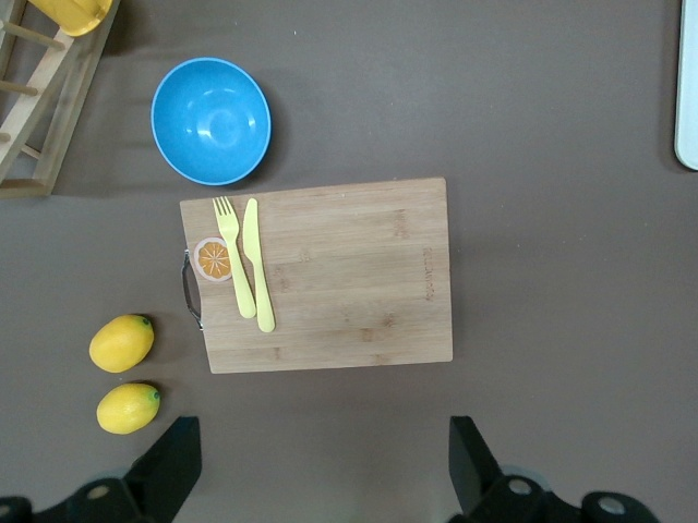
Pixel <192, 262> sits 21.5 inches from the camera.
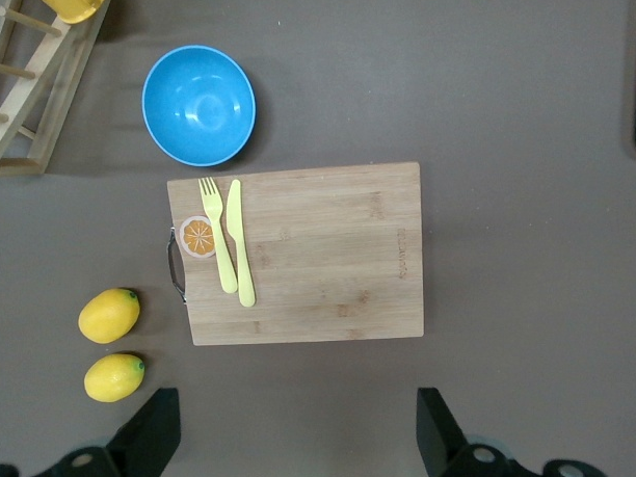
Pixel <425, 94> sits 19.7 inches from the camera.
